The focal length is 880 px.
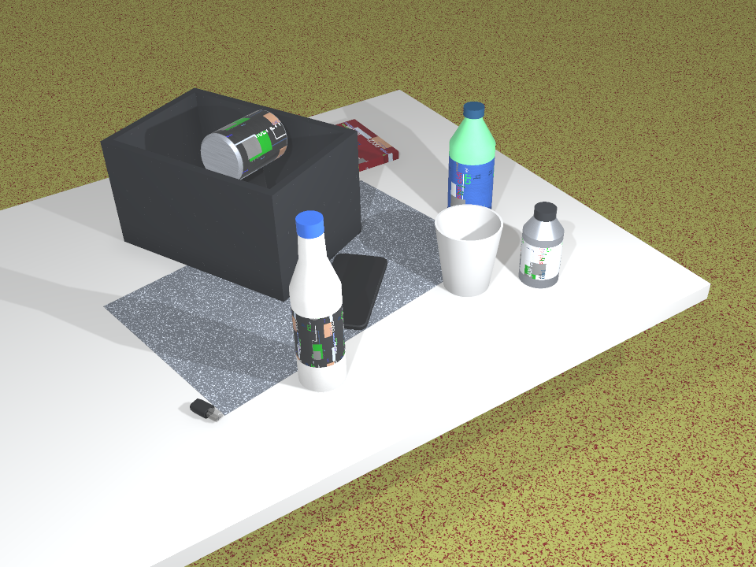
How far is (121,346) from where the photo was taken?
44.87 inches

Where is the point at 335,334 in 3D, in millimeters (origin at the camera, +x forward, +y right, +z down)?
(1020, -49, 59)

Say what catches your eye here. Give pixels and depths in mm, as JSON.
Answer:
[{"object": "bottle", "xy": [541, 247], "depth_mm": 1175}]

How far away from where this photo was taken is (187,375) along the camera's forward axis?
1.09 m

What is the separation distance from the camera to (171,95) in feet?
11.05

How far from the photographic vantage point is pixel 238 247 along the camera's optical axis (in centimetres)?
119.5

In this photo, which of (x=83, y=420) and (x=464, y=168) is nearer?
(x=83, y=420)

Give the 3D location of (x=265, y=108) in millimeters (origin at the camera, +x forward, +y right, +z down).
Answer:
(1302, -166, -260)

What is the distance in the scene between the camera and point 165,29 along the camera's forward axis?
3.92 meters

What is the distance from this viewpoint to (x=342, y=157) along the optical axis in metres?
1.23

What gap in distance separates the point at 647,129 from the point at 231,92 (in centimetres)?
154.7

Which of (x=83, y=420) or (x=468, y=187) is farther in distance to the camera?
(x=468, y=187)

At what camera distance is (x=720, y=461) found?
73.30 inches

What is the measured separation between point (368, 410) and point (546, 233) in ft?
1.13

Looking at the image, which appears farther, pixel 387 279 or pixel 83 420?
pixel 387 279

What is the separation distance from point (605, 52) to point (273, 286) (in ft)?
9.16

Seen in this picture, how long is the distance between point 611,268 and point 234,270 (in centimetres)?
53.3

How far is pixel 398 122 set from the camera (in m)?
1.63
